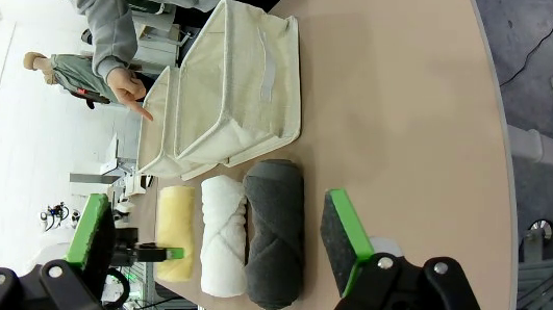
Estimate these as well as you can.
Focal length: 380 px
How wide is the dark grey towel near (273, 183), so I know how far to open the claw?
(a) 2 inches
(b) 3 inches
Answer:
(b)
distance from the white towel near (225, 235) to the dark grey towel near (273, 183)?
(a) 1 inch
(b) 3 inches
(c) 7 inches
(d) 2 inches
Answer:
(c)
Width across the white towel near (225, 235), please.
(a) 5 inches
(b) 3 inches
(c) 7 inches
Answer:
(b)
